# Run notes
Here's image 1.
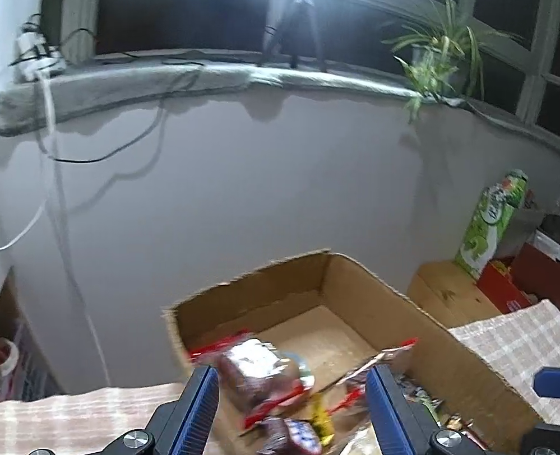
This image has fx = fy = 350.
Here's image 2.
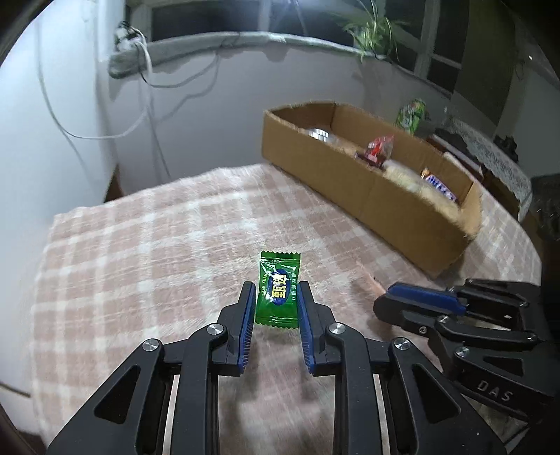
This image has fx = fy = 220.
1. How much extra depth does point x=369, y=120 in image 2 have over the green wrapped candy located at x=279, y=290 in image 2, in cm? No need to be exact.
~17 cm.
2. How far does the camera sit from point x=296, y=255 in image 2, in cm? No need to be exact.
~13 cm.
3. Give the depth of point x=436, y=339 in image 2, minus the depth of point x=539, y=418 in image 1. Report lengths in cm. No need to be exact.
-9 cm.
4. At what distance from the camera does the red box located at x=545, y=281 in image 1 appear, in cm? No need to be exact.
~66 cm.
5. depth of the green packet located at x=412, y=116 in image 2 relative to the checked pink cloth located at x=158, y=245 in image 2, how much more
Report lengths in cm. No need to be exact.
~54 cm.
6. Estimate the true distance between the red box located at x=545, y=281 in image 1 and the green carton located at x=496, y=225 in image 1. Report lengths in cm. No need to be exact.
~20 cm.
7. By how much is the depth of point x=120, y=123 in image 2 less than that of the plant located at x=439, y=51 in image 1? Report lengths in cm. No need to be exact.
15 cm.
